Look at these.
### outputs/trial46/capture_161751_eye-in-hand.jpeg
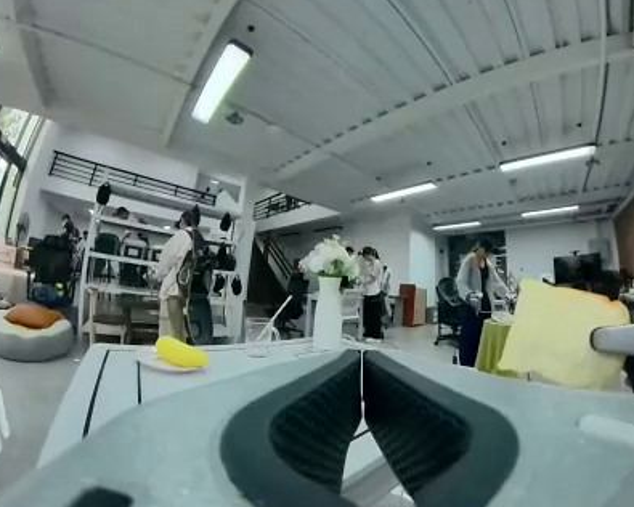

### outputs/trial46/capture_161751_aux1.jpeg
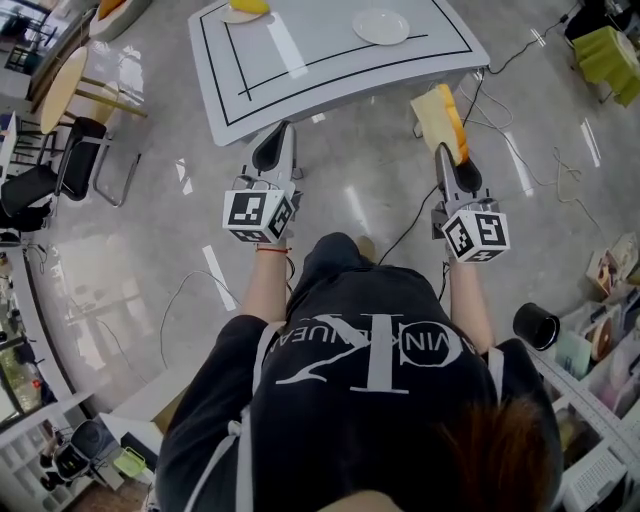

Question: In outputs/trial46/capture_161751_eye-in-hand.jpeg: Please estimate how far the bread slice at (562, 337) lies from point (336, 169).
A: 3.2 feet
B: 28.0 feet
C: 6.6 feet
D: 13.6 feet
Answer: D

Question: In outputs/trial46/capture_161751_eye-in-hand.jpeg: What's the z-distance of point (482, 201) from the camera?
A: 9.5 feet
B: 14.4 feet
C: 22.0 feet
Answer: B

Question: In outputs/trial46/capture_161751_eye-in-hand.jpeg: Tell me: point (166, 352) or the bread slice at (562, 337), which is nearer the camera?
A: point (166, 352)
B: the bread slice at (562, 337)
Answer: B

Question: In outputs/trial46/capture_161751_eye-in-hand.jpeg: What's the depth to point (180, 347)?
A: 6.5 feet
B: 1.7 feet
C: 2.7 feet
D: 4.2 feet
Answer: B

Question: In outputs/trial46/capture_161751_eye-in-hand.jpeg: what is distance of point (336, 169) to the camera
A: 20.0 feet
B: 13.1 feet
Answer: B

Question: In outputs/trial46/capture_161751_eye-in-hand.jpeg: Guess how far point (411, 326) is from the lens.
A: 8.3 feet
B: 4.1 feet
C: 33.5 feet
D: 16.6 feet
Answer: D

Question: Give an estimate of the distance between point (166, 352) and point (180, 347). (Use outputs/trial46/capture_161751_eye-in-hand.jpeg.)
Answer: 0.1 feet

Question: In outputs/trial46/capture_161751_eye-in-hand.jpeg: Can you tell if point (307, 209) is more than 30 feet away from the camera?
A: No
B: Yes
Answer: A

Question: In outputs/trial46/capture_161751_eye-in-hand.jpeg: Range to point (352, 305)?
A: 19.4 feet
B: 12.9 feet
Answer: B

